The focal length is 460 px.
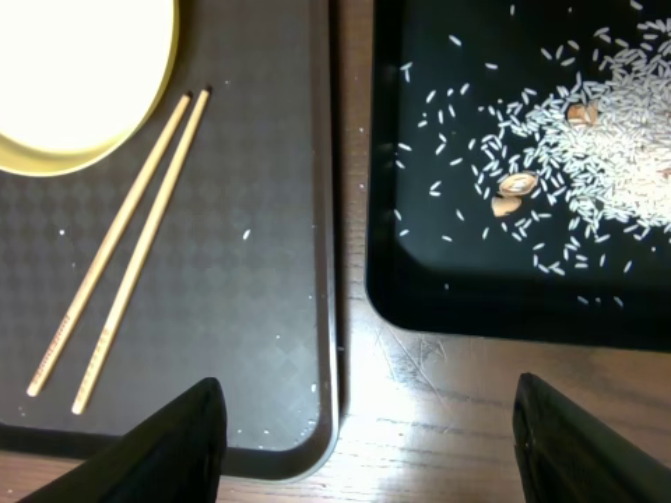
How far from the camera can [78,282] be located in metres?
0.31

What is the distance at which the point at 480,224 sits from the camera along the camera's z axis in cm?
24.6

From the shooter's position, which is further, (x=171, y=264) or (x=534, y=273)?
(x=171, y=264)

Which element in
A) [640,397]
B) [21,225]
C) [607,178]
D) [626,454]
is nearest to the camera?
[626,454]

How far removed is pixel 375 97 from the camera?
0.770 ft

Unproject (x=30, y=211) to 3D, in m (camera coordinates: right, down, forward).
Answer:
(-0.200, -0.026, 0.308)

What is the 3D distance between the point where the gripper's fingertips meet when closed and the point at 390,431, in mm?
209

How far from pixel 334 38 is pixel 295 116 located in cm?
4.7

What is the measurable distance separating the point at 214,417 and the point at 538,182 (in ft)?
0.68

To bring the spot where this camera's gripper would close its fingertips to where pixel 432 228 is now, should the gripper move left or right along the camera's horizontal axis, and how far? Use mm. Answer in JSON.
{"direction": "right", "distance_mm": 50}

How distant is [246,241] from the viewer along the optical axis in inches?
10.95

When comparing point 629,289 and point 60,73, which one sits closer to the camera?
point 629,289

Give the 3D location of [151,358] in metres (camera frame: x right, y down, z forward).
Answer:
(-0.122, 0.071, 0.309)

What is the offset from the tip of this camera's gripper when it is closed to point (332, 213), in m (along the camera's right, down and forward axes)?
(-0.007, -0.056, 0.164)

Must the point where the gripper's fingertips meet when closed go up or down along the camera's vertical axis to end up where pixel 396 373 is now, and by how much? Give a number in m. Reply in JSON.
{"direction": "down", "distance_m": 0.041}

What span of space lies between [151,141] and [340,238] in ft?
0.42

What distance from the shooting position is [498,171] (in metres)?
0.24

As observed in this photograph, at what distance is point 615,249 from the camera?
0.23m

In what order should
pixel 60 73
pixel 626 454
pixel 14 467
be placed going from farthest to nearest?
pixel 14 467
pixel 60 73
pixel 626 454

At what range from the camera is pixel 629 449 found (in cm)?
6.0

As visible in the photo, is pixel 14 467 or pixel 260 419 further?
pixel 14 467

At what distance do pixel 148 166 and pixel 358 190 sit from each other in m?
0.13

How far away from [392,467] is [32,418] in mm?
263

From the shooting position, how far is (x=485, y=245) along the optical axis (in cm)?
24.8

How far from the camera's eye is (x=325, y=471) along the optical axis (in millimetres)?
302

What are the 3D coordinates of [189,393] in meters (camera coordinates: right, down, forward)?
(-0.027, 0.027, 0.087)

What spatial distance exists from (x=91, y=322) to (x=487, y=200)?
268 millimetres
